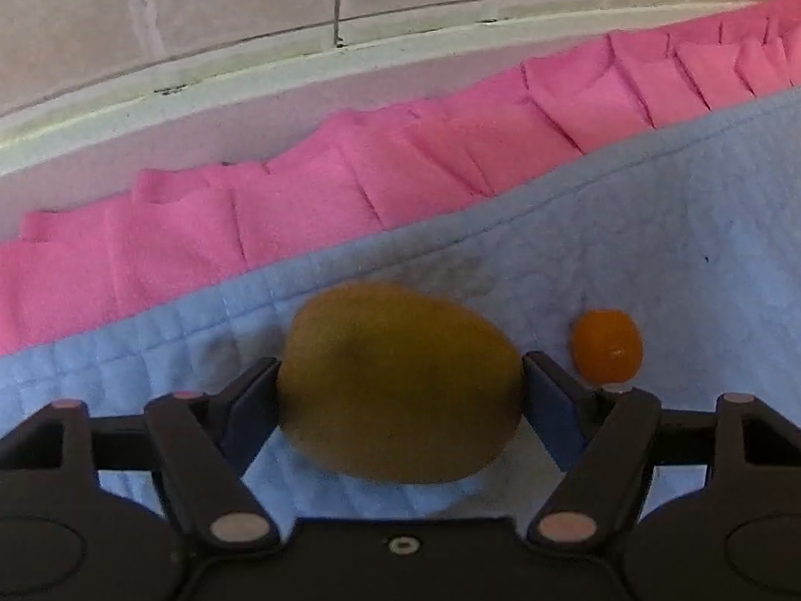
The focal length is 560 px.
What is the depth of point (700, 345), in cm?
19.1
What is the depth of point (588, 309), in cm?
19.3
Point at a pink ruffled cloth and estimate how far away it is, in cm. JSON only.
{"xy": [250, 200], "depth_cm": 20.0}
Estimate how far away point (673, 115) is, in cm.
26.0
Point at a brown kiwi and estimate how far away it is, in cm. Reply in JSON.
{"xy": [396, 381], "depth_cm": 12.6}
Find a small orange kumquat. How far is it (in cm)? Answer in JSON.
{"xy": [607, 344], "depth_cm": 17.1}
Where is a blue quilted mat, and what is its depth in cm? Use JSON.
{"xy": [737, 247], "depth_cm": 21.8}
